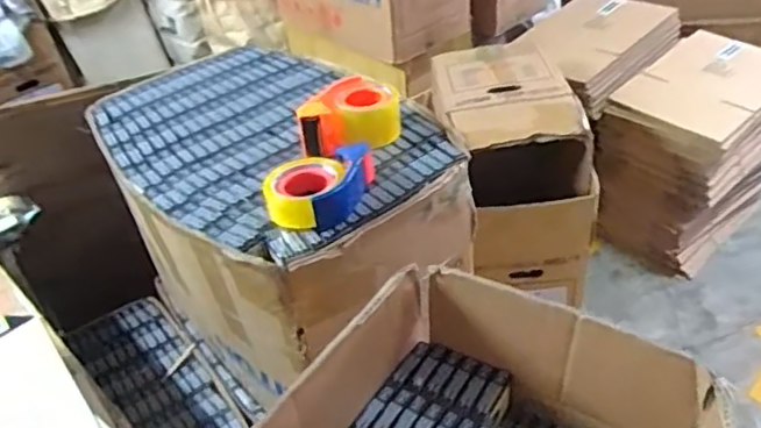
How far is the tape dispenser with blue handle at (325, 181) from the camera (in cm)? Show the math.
Endpoints: (264, 205), (375, 175)
Actual size ~ 14.5 cm
Size in pixels = sqrt((375 - 264)**2 + (205 - 175)**2) = 115 px
Focal length ~ 660 px
Distance from the camera = focal length * actual size / size in pixels = 660 * 14.5 / 115 = 83.2 cm
